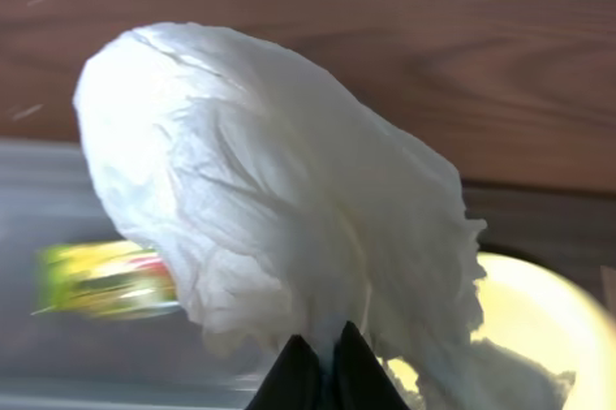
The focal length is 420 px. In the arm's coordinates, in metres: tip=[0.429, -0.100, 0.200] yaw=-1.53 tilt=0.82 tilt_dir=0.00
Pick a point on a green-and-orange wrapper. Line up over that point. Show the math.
Green-and-orange wrapper: pixel (104, 281)
Spot straight below the gripper: (306, 350)
Offset right in the image ≈ -0.138 m
Offset up in the image ≈ 0.043 m
Image right, in the arm's axes = (cos(yaw), sin(yaw)) = (cos(-1.53), sin(-1.53)) = (0.041, -0.999)
Image up, in the arm's axes = (-sin(yaw), cos(yaw)) = (0.999, 0.041)
Move = offset right * image right + offset up * image up = -0.138 * (0.041, -0.999) + 0.043 * (0.999, 0.041) = (0.037, 0.140) m
Target = tip + move = (0.429, -0.100) + (0.037, 0.140) = (0.466, 0.040) m
Length of the move = sqrt(0.037^2 + 0.140^2) = 0.145 m
Lined up to begin with (within 0.02 m)? 0.145 >= 0.02, so no
